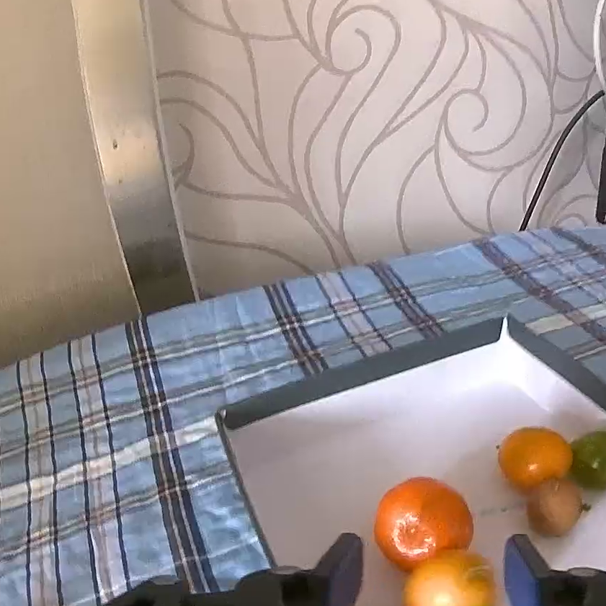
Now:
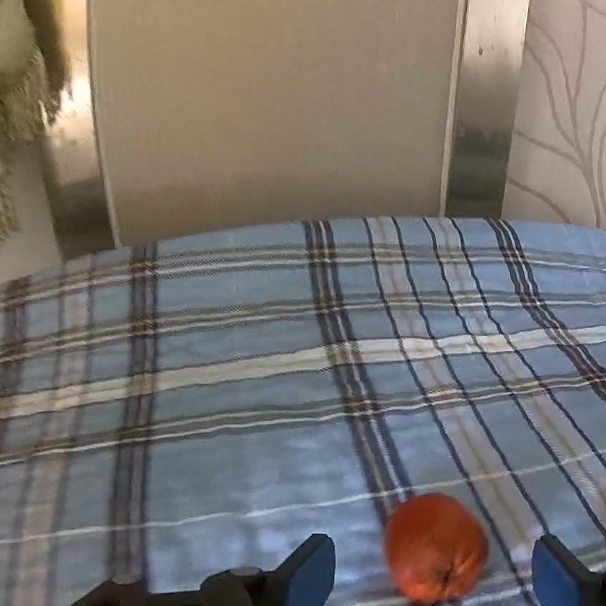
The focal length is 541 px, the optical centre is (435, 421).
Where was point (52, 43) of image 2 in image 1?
out of view
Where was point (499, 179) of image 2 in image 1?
[178, 257]
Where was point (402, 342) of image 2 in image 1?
[28, 485]
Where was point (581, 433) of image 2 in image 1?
[125, 561]
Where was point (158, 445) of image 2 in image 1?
out of view
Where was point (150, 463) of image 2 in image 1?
out of view
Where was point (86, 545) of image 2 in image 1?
out of view
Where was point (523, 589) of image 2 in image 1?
out of view
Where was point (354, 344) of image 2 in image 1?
out of view
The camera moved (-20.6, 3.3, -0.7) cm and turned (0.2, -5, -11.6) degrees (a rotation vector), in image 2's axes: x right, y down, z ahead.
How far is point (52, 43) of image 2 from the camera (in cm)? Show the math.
In image 1: out of view, so can't triangulate
Depth ≈ 24.2 cm
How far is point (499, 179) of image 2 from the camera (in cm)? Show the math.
In image 1: (178, 257)
Lens distortion: too large to triangulate
Depth ≈ 43.3 cm
